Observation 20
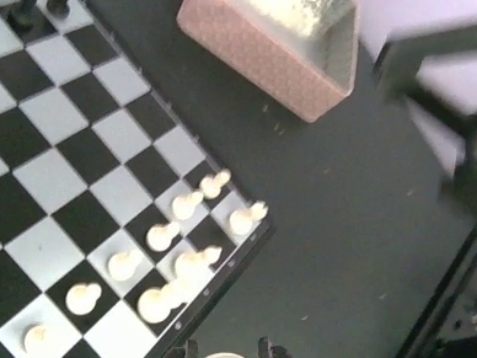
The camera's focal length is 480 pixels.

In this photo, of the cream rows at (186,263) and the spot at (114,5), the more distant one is the spot at (114,5).
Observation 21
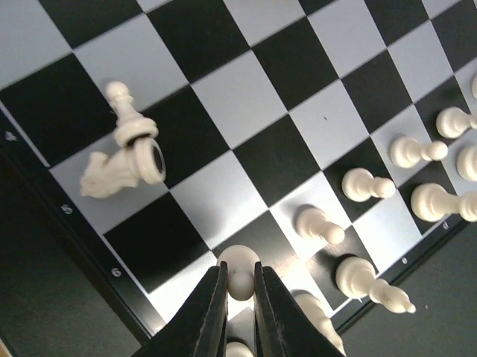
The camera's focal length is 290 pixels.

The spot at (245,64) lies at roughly 5.0 inches from the camera.
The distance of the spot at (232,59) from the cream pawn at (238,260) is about 3.3 inches.
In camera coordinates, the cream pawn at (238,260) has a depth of 4.2 inches.
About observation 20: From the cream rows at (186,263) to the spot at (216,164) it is 3.5 inches.
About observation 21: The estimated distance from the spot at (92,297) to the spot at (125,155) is 2.8 inches.
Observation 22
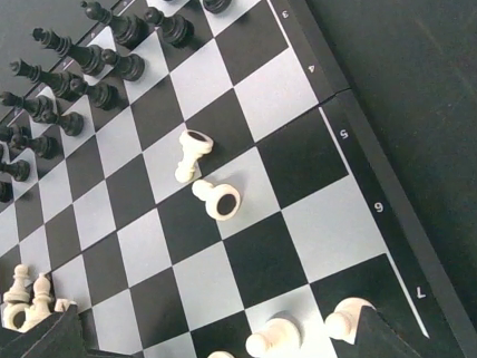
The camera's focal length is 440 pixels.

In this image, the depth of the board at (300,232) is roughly 6.9 inches.
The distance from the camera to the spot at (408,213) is 6.1 inches.
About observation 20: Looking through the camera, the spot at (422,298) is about 19.1 inches away.
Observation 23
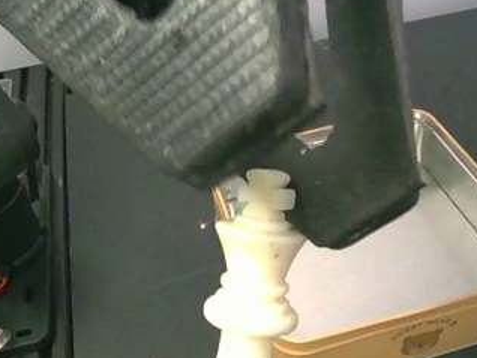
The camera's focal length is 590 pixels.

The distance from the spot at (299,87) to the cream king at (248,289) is 1.6 inches.
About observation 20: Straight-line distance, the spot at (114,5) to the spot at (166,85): 3.1 inches.
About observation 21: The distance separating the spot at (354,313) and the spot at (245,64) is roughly 5.2 inches.
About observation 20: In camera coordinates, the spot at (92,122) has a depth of 12.4 inches.
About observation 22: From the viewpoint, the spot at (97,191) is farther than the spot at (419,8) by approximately 2.7 inches.
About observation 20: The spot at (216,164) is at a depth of 14.4 inches.
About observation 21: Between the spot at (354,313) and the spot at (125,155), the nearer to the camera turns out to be the spot at (125,155).
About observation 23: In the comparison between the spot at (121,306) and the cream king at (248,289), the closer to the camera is the cream king at (248,289).
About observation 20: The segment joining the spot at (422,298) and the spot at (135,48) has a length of 14.3 inches.
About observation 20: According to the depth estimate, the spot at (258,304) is 13.9 inches from the camera.
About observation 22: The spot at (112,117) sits 9.9 inches from the camera.
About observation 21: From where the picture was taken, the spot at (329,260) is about 5.6 inches away.
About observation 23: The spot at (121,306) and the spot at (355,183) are 14.4 inches apart.
